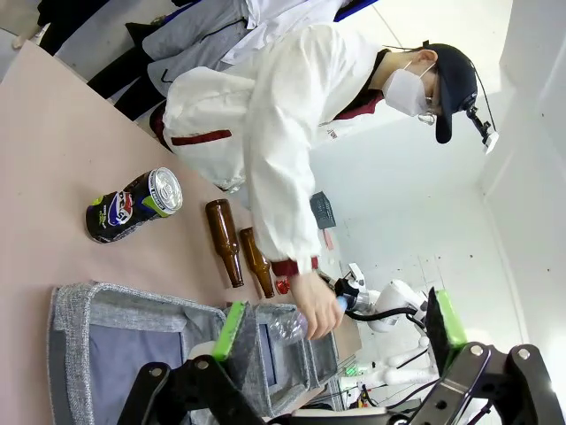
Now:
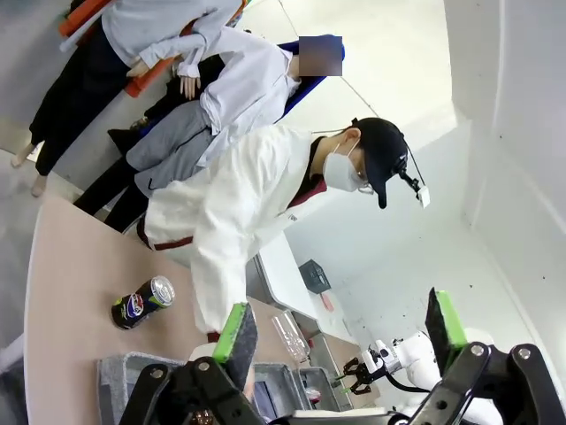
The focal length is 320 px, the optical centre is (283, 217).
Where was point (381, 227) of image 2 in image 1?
[396, 175]
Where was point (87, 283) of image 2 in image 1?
[58, 171]
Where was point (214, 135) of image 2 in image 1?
[249, 29]
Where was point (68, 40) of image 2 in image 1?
out of view
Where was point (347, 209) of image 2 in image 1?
[368, 146]
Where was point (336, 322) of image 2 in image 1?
[334, 262]
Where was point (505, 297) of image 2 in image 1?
[502, 278]
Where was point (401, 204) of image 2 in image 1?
[424, 154]
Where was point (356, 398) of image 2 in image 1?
[342, 348]
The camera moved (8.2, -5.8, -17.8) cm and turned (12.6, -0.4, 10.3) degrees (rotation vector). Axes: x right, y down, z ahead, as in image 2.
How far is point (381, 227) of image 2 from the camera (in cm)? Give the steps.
Match in image 1: (396, 175)
Lens distortion: too large to triangulate
Estimated depth ≈ 302.2 cm
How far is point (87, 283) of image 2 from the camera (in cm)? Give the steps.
Match in image 1: (58, 171)
Lens distortion: too large to triangulate
Estimated depth ≈ 51.9 cm
